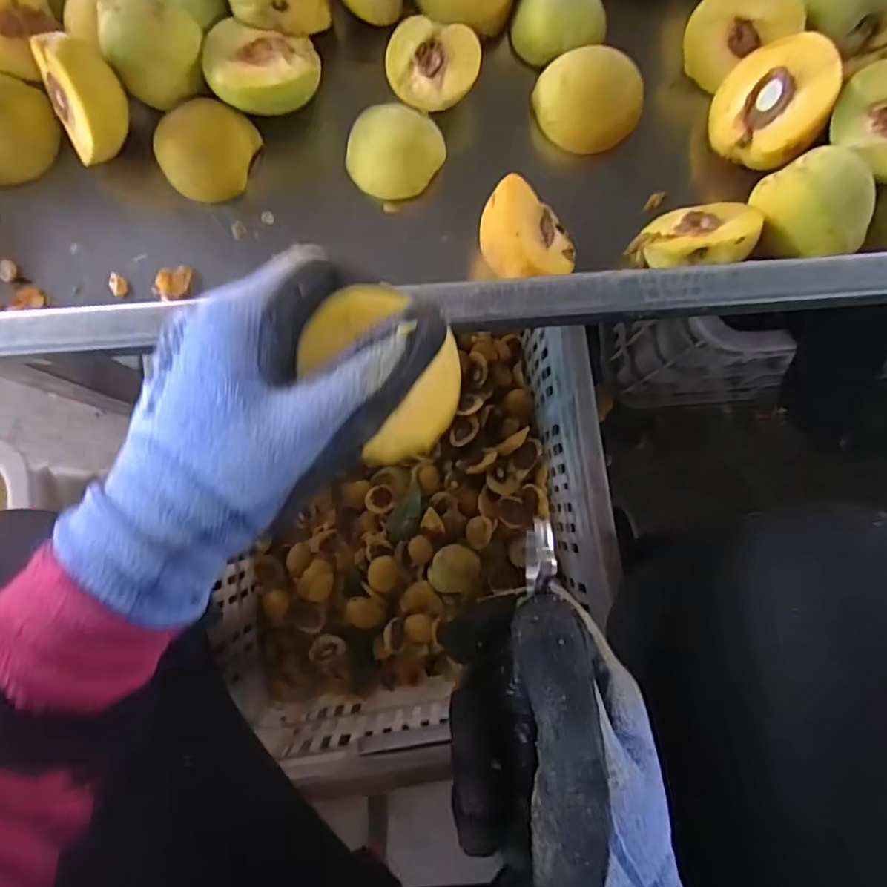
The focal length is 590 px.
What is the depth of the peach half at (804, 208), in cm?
30.3
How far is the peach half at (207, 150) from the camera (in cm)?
33.6
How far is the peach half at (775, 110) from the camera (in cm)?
33.7
